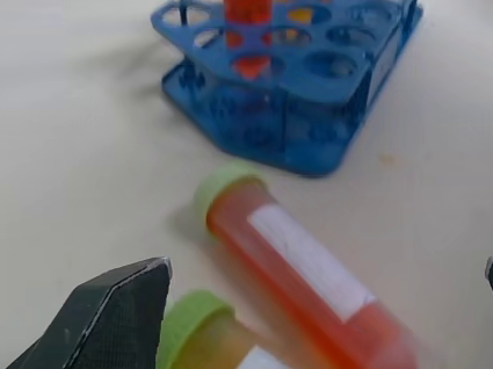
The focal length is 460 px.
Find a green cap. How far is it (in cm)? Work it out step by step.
Pixel: (237, 173)
Opposite edges: (194, 211), (252, 167)
Size in the image = √((252 − 194)² + (211 − 167)²) = 73 px
Actual size ≈ 2.9 cm
Distance from the camera = focal length × actual size / size in the image = 460 × 2.9 / 73 = 18.3 cm
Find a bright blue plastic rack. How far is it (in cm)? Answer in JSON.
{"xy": [320, 89], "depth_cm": 20.9}
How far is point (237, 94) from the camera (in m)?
0.260
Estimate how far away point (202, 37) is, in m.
0.247
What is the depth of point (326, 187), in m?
0.229
